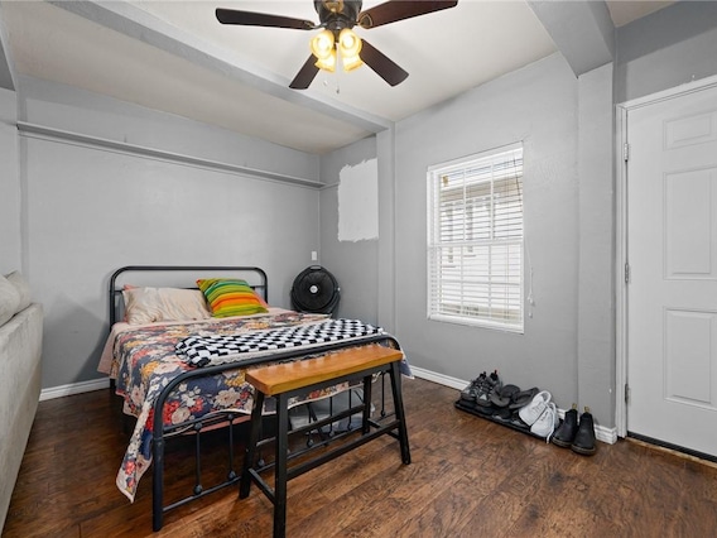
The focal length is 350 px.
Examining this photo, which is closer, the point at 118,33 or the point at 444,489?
the point at 444,489

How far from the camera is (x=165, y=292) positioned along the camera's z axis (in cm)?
302

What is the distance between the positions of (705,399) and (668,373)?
19cm

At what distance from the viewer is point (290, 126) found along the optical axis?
368cm

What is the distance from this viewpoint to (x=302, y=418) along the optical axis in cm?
210

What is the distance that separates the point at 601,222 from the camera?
85.8 inches

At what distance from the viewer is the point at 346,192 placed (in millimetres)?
4170

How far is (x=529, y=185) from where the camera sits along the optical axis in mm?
2588

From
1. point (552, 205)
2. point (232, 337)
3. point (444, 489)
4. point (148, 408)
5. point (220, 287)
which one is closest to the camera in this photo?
point (148, 408)

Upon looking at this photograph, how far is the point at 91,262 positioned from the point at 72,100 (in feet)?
4.47

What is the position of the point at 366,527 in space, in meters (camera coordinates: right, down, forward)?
(0.03, 1.06, 1.42)

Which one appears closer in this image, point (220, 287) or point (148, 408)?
point (148, 408)

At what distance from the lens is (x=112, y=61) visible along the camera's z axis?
2.48m

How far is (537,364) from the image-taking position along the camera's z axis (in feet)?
8.41

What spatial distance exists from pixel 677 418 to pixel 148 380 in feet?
9.31

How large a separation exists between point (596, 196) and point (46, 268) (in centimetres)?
410

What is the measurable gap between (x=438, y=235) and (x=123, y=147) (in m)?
2.94

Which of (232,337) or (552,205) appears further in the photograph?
(552,205)

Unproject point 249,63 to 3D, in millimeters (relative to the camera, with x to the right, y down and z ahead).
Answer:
(-777, -1456, 2434)

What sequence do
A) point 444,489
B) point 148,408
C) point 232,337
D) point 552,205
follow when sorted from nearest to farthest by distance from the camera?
point 148,408 → point 444,489 → point 232,337 → point 552,205

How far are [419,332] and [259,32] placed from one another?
2709 mm

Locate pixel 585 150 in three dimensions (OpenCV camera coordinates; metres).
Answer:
(1.44, -0.75, 2.24)

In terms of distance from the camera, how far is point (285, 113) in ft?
11.0
